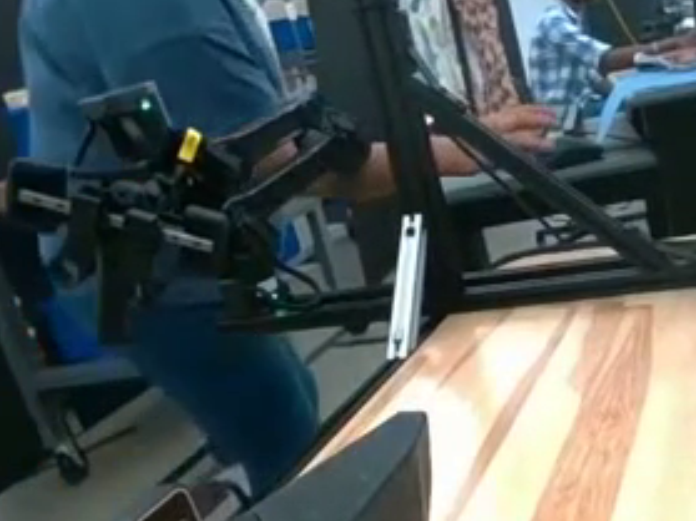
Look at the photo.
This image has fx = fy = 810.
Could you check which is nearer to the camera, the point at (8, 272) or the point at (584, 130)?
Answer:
point at (584, 130)
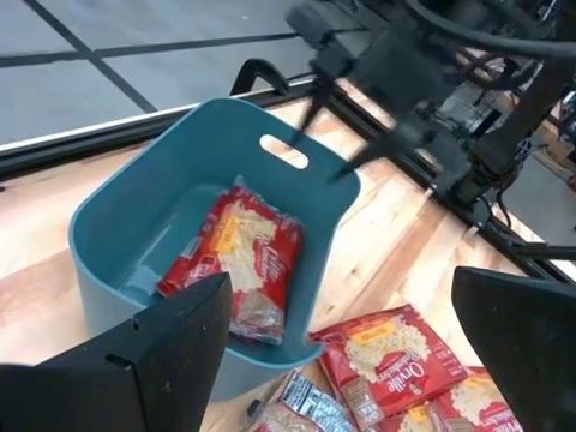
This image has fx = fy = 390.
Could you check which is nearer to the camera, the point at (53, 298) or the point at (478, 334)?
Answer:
point at (478, 334)
